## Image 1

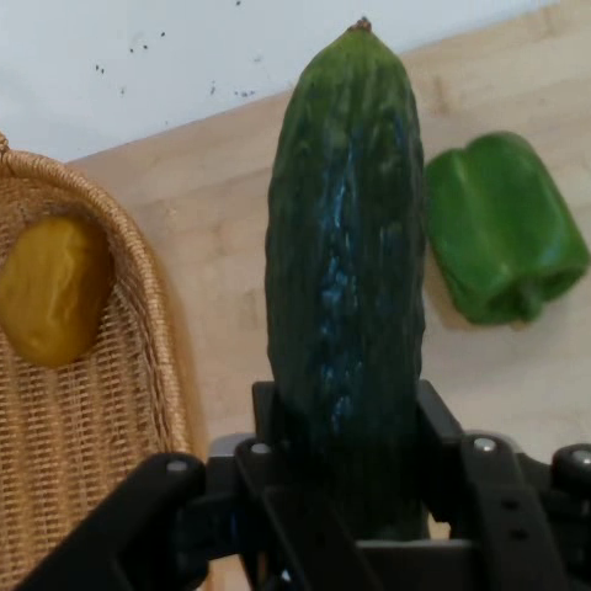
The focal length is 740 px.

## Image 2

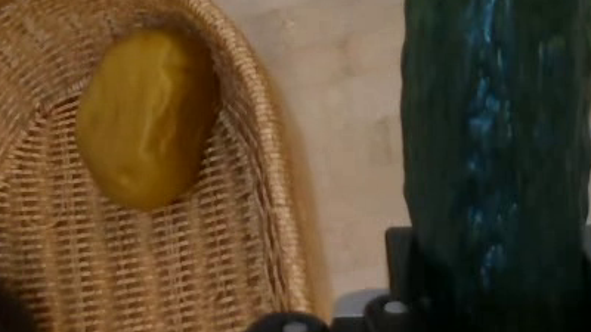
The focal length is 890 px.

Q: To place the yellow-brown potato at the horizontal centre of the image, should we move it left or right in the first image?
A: Right
